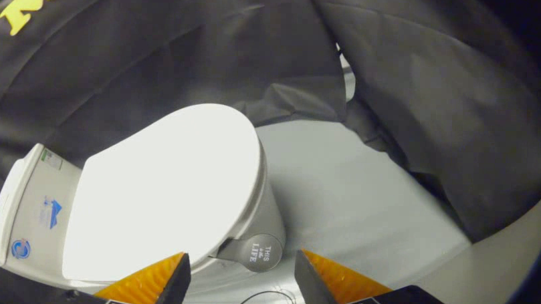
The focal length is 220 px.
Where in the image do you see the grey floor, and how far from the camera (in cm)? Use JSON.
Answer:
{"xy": [365, 195], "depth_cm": 59.5}

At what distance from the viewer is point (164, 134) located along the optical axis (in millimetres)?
373

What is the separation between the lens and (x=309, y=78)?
87.0cm

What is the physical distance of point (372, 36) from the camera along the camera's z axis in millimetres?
447

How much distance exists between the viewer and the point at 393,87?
497 mm

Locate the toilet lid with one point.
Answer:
[164,195]

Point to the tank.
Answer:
(31, 208)

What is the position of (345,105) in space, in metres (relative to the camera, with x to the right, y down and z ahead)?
(0.315, -0.227, 0.844)

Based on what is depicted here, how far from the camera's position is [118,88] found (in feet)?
2.40

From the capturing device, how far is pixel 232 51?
31.48 inches

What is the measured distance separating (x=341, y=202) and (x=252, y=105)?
65.2cm

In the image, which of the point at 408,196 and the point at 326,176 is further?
the point at 326,176

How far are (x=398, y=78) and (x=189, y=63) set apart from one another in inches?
30.58

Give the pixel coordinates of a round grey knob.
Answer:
(259, 252)

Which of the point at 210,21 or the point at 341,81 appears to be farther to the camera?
the point at 341,81

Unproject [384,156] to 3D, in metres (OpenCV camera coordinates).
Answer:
(0.406, 0.009, 0.685)

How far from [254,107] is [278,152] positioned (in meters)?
0.32

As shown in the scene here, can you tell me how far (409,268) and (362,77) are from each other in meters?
0.64

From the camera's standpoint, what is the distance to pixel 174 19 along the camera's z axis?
0.61m

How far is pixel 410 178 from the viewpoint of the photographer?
59.0cm

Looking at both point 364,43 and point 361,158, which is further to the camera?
point 361,158
